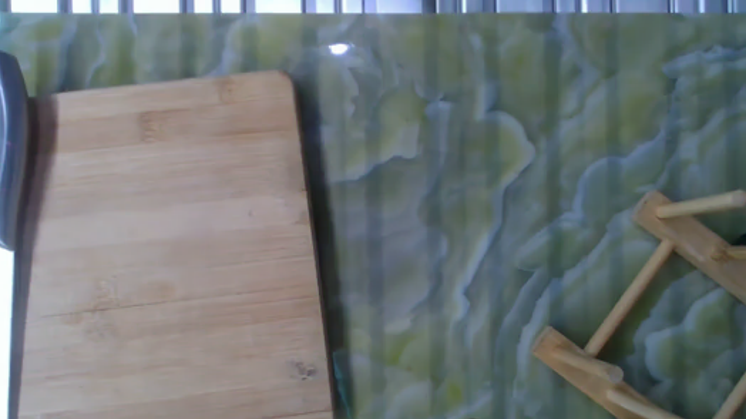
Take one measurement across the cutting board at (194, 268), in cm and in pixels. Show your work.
Physical span ≈ 17.8 cm
Opposite edges: (30, 286), (313, 255)
Apparent span = √((313 - 30)² + (286 - 255)²) = 285 px
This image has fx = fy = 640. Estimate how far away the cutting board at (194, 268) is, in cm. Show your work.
Depth = focal length × physical span / apparent span = 640 × 17.8 / 285 = 40.0 cm
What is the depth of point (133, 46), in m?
0.42
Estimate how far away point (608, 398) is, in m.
0.41
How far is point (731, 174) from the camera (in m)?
0.43
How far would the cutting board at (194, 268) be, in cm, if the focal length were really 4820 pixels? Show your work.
Depth = focal length × physical span / apparent span = 4820 × 17.8 / 285 = 301.0 cm
